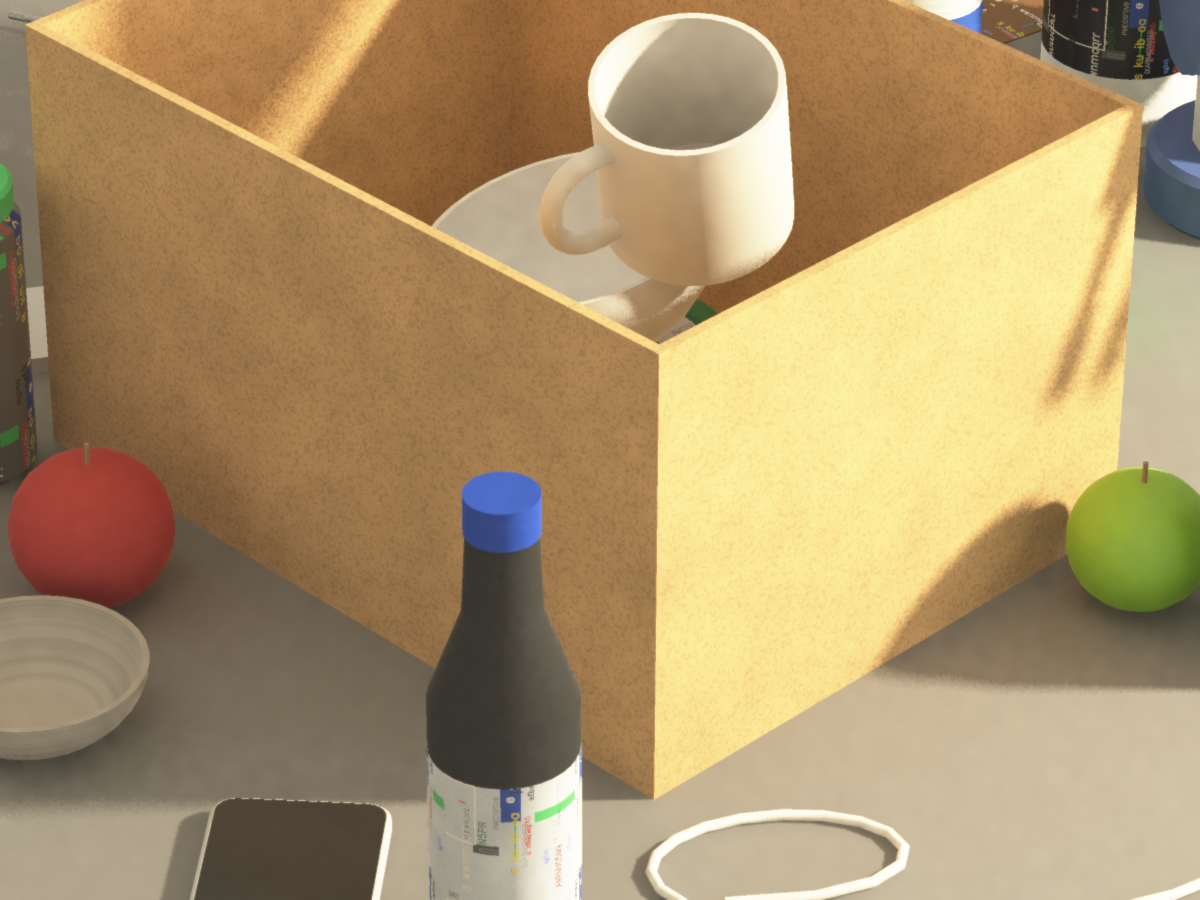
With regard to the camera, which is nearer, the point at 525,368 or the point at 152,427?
the point at 525,368

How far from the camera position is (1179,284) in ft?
7.807

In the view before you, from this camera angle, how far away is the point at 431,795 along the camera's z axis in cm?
185.1

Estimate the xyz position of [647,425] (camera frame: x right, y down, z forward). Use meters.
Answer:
(0.019, -0.010, 1.919)

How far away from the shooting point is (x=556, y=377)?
195.0 cm

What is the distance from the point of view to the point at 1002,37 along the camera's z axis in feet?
8.353

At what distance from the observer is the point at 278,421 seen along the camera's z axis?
2.110 metres

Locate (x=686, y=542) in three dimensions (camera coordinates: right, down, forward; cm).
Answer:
(3.6, 3.8, 195.8)

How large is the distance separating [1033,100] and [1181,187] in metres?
0.309

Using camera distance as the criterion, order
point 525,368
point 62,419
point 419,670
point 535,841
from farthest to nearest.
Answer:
point 62,419 → point 419,670 → point 525,368 → point 535,841

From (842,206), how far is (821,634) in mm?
265

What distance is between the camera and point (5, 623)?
6.832ft

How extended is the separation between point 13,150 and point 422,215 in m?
0.253

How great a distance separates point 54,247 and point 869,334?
415mm

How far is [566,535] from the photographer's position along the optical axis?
1.987m

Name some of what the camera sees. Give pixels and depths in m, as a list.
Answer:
- bottle (503,717): 1.811 m

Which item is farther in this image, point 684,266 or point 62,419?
point 62,419

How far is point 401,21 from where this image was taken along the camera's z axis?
7.565ft
